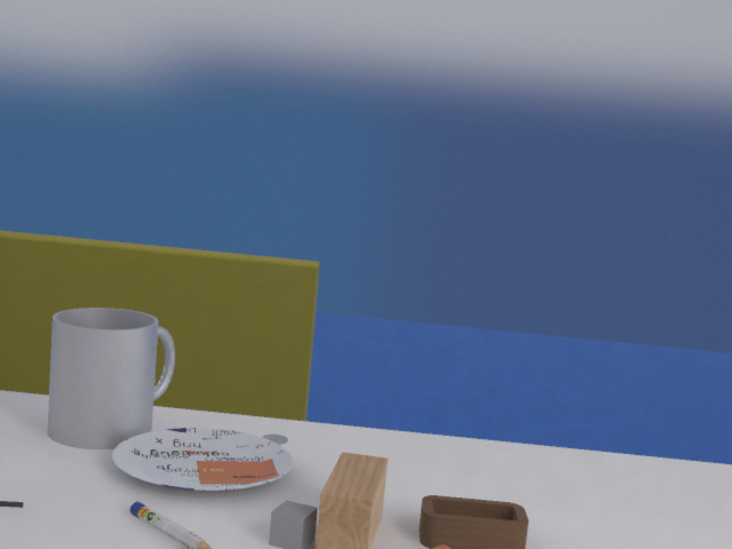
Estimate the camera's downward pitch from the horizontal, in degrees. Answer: 9
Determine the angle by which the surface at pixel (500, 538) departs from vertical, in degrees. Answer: 0
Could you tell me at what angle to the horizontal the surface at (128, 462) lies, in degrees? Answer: 21
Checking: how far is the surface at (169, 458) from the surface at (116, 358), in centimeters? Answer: 9.6
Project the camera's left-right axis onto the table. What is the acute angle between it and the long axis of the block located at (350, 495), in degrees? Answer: 82
